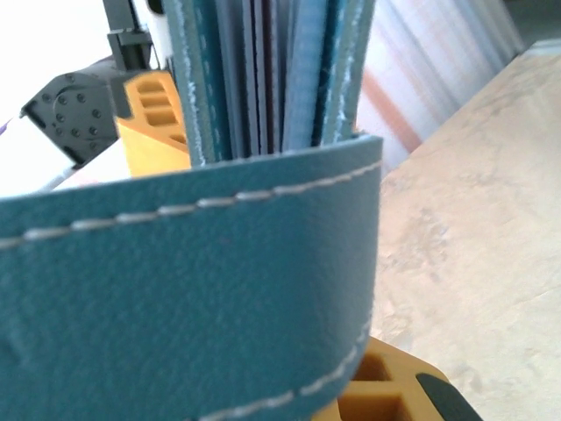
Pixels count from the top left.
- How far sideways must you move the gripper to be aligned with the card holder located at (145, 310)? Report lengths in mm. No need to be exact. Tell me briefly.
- Roughly 17 mm to the left.
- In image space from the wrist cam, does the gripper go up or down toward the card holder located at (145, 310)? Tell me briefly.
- Up, toward the card holder located at (145, 310).
